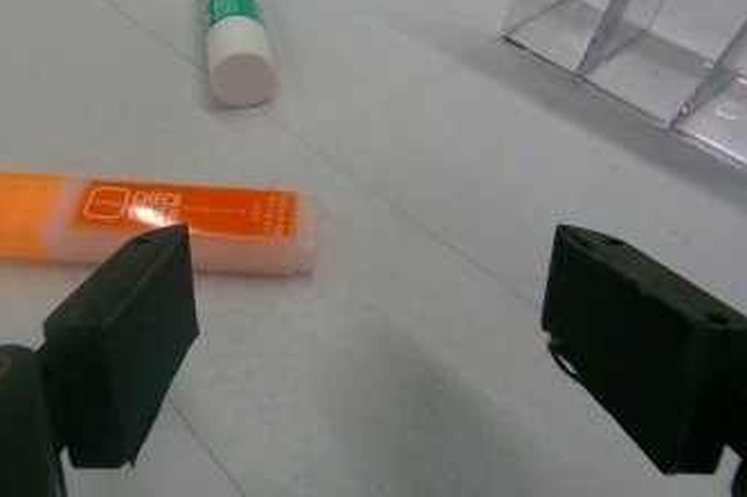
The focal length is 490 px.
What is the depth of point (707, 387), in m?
0.064
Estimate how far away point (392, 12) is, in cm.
24.2
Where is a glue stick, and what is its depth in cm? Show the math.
Location: (241, 73)
Edges: (207, 34), (263, 29)
Size in the image = sqrt((263 - 207)^2 + (34 - 29)^2) = 56 px
Physical size ≈ 2.2 cm
Depth = focal length * physical size / size in the image = 490 * 2.2 / 56 = 19.2 cm
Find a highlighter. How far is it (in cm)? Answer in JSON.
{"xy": [3, 214], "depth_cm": 14.3}
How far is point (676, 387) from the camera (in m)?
0.067
